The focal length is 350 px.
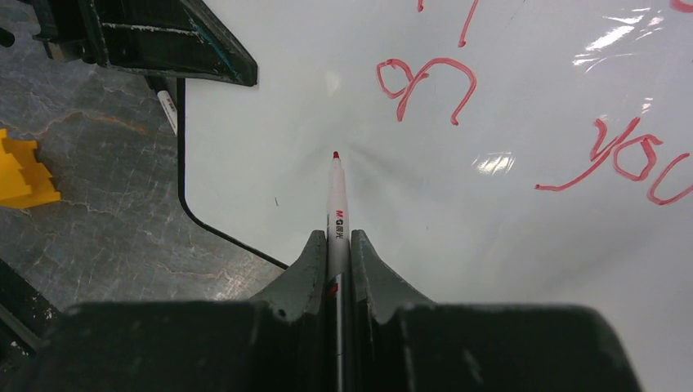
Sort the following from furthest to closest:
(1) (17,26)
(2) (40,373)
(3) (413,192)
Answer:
(1) (17,26), (3) (413,192), (2) (40,373)

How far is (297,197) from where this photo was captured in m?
0.235

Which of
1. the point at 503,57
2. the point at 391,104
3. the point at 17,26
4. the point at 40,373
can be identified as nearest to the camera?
the point at 40,373

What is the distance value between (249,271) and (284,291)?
0.763ft

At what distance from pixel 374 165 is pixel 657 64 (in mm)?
128

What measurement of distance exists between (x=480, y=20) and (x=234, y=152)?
0.532ft

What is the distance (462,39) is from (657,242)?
0.135 m

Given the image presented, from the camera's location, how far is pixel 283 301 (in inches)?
3.04

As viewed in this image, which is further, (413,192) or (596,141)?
(413,192)

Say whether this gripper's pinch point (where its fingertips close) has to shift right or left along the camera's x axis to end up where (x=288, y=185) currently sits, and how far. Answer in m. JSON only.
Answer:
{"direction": "left", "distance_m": 0.036}

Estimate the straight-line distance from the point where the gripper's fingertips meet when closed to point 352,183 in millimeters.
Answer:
70

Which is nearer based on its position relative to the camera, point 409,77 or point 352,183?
point 409,77

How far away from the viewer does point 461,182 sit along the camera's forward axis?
0.620ft

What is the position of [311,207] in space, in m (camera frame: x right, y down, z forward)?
(-0.022, 0.006, 0.236)

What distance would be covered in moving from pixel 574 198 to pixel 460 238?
0.061 meters

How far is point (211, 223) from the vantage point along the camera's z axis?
0.280m

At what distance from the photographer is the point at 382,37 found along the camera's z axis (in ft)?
0.545

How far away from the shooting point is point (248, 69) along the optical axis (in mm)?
194

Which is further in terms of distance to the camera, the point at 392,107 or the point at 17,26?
the point at 17,26

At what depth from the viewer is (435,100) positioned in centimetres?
17.2

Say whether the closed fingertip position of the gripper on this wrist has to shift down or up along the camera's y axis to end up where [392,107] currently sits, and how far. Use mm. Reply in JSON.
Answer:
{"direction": "up", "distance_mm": 63}

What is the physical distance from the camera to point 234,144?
23.1 cm

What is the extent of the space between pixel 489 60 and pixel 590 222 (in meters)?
0.096

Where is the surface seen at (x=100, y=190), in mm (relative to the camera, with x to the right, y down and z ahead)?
(-224, -6, 322)

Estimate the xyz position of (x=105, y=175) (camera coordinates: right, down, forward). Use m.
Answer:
(-0.222, -0.021, 0.325)

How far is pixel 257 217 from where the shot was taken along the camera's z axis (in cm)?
26.0

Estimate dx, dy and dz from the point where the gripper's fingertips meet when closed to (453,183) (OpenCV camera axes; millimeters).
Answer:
(60, -25, 41)
